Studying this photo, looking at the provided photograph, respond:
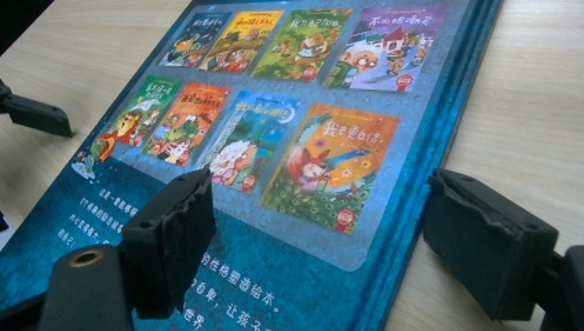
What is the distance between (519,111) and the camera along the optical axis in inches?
4.50

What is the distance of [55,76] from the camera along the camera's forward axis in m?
0.305

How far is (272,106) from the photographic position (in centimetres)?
16.1

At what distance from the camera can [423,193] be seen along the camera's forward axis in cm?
9.4

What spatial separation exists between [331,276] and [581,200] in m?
0.083

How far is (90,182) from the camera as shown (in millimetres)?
190

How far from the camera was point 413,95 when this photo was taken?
0.118 meters

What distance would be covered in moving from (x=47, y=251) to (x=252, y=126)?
0.142 m

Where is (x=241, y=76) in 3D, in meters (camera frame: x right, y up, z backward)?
(-0.030, 0.054, -0.183)

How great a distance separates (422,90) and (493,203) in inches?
2.45

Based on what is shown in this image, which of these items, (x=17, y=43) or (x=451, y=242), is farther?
(x=17, y=43)

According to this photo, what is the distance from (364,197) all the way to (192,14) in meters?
0.225

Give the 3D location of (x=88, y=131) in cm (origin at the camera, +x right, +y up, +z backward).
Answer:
(-15.8, 2.6, -23.2)

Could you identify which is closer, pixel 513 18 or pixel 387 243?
pixel 387 243

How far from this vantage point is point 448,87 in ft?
0.370

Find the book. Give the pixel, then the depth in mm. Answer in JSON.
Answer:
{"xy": [276, 138], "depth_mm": 144}

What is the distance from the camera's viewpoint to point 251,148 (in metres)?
0.149

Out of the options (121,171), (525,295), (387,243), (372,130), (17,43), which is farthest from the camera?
(17,43)
